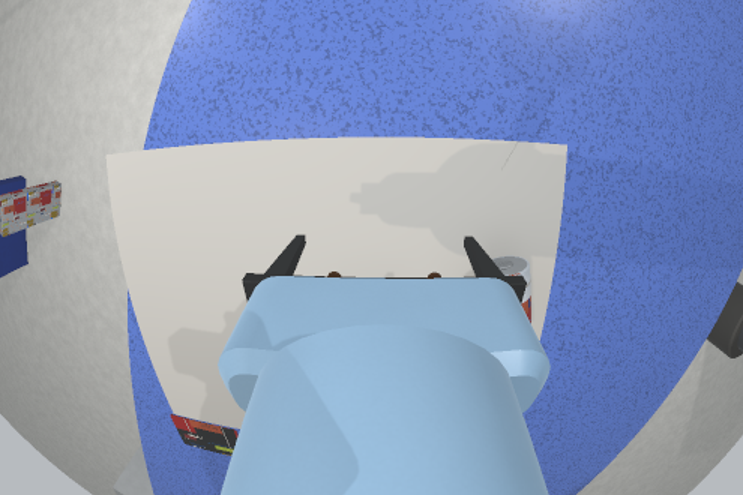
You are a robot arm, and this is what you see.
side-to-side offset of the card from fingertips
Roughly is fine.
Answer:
left: 8 in
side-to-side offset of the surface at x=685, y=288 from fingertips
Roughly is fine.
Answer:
right: 12 in
